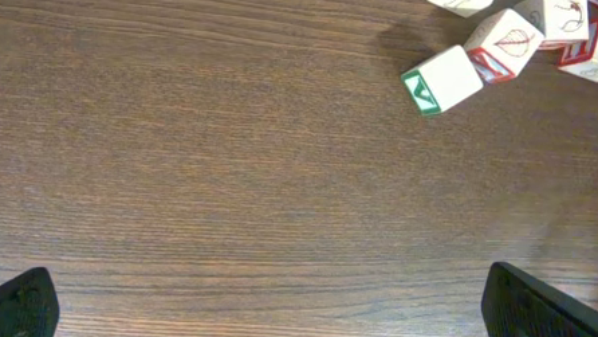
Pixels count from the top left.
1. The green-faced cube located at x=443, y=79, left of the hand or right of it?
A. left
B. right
B.
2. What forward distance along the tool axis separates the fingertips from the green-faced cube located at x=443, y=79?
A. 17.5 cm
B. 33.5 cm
A.
